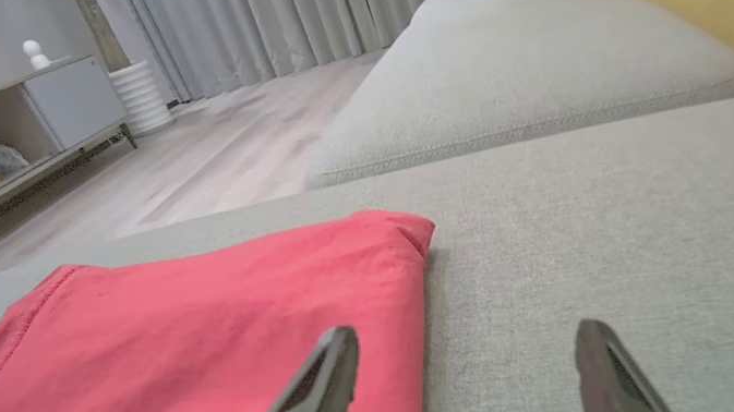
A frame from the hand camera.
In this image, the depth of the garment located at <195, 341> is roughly 22cm.
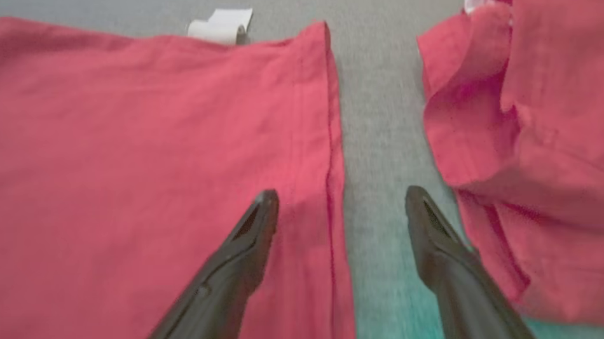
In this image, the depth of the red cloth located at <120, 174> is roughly 13cm.
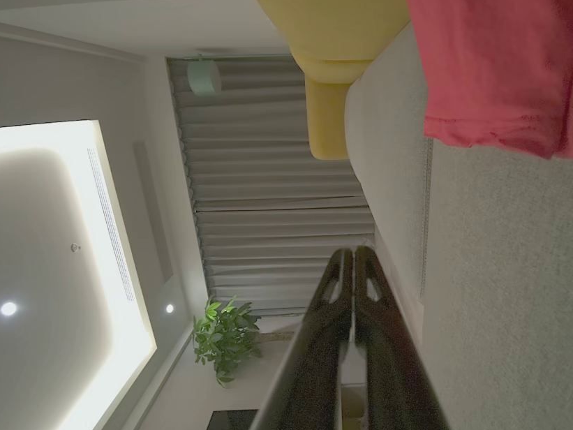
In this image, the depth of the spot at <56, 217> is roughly 257cm.
